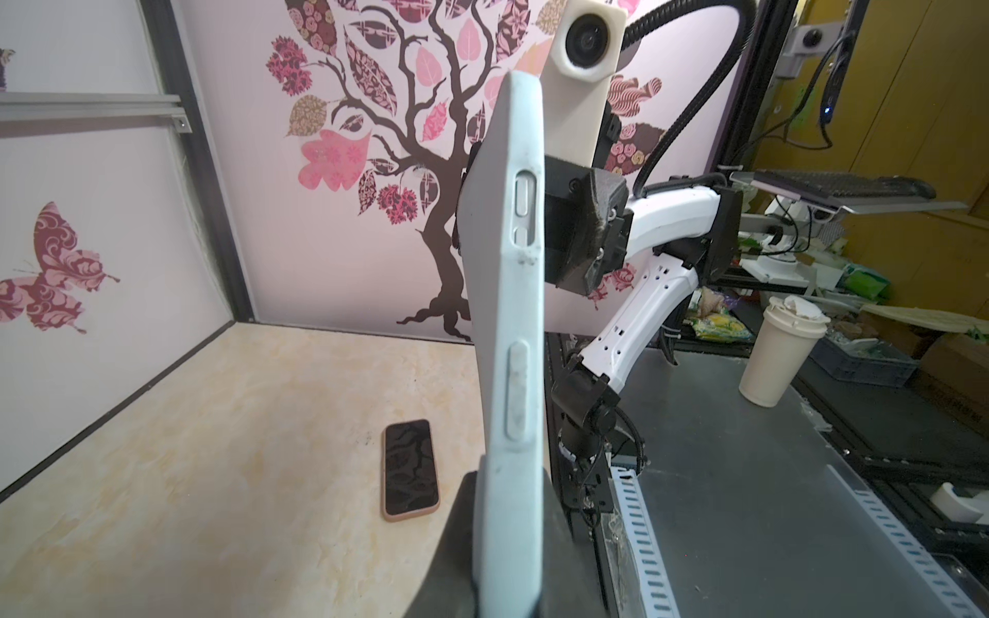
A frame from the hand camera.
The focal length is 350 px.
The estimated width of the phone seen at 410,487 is 7.4 centimeters.
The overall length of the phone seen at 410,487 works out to 14.1 centimeters.
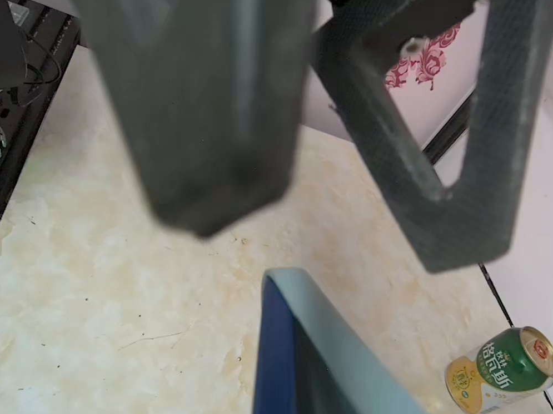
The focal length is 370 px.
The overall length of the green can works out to 12.1 centimeters.
